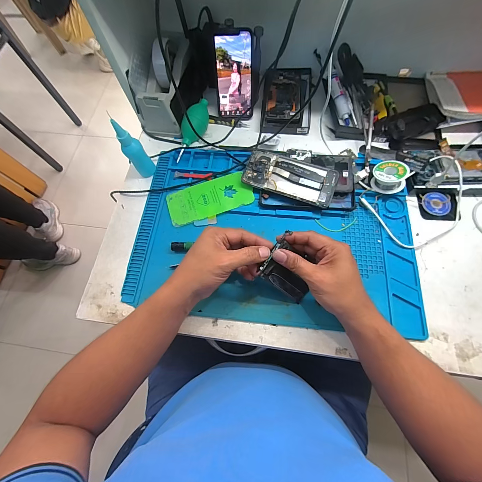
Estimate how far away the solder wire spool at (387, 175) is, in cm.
42.8
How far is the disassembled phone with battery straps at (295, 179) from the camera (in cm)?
43.3
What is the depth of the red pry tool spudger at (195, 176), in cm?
47.4
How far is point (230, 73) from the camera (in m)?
0.471
